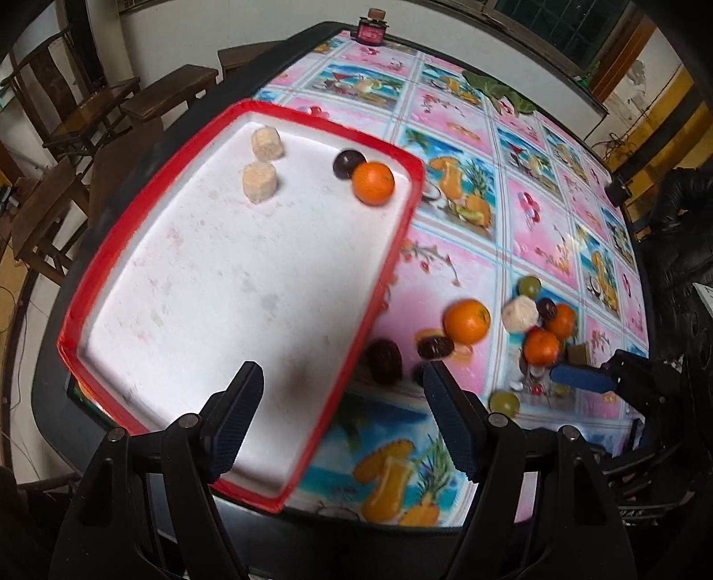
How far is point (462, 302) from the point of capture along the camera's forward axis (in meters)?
0.191

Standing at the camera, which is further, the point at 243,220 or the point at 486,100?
the point at 486,100

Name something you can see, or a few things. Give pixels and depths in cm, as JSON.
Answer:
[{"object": "dark round fruit", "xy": [347, 163], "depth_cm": 21.7}, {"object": "fruit-print tablecloth", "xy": [525, 214], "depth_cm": 27.4}]

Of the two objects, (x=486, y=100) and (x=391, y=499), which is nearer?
(x=391, y=499)

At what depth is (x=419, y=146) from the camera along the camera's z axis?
28.0 centimetres

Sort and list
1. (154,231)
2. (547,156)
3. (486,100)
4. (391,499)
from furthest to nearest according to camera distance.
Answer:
(486,100), (547,156), (154,231), (391,499)

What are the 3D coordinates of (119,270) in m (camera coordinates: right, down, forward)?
(-0.186, -0.018, 0.172)

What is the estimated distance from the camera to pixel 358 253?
21.3 centimetres

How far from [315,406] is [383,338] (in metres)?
0.069

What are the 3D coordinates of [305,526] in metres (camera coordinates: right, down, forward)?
(-0.026, 0.162, 0.137)

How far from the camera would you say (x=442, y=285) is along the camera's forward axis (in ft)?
0.721

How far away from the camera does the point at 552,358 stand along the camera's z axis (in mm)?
185

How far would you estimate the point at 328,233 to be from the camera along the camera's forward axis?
21.4cm

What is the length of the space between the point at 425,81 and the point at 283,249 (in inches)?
16.24

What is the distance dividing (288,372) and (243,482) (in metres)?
0.083

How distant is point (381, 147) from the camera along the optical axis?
0.234m

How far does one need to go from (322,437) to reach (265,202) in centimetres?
18.6

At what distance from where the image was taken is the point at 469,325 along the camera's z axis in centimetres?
18.2
